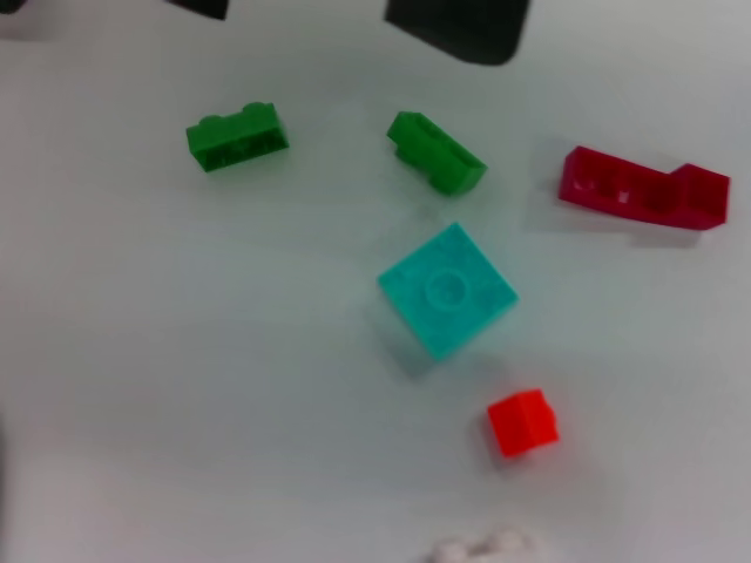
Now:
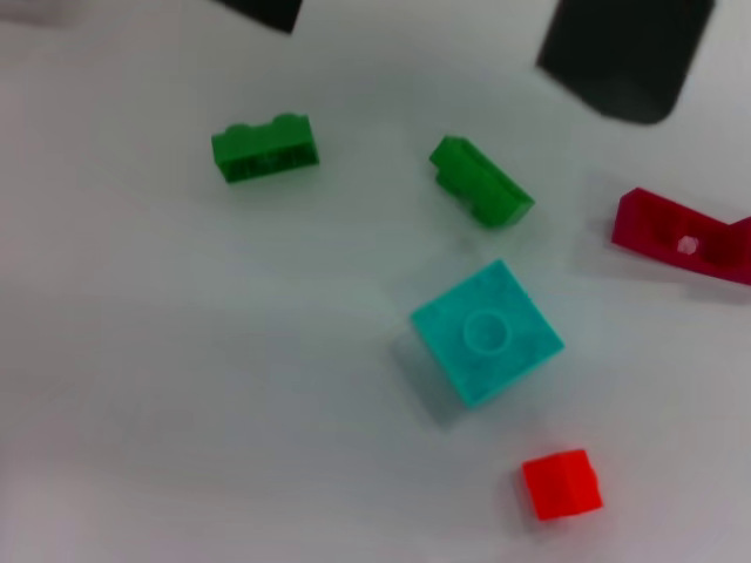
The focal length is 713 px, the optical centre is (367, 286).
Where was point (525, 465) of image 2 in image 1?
[489, 408]
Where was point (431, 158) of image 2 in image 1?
[388, 135]
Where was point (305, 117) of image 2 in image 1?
[271, 105]
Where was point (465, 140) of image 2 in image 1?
[419, 115]
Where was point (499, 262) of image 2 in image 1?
[455, 225]
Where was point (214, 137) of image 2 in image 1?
[188, 130]
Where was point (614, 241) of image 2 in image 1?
[561, 197]
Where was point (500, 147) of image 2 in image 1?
[454, 119]
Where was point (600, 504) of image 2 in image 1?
[556, 437]
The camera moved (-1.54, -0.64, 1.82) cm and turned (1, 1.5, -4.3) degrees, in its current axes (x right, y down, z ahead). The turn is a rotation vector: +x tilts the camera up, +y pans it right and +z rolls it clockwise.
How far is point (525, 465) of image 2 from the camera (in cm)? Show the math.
Same point in image 1: (489, 408)
Lens distortion: small
With the camera's turn undone = (489, 408) rotated by (-1, -1.5, 4.3) degrees = (460, 428)
Parallax in x = 460 - 525 = -65 px
Pixels from centre = 460 - 367 = 93 px
Depth = (focal length × move right - pixels from centre × move ahead) / parallax = (713 × (-1.54) - 93 × 1.82) / (-65) = (-1098.02 - 169.26) / (-65) = -1267.28 / (-65) = 19.5 cm
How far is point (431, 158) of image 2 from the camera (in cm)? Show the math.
Same point in image 1: (388, 135)
Lens distortion: small
With the camera's turn undone = (388, 135) rotated by (-1, -1.5, 4.3) degrees = (380, 149)
Parallax in x = 380 - 431 = -51 px
Pixels from centre = 380 - 367 = 13 px
Depth = (focal length × move right - pixels from centre × move ahead) / parallax = (713 × (-1.54) - 13 × 1.82) / (-51) = (-1098.02 - 23.66) / (-51) = -1121.68 / (-51) = 22.0 cm
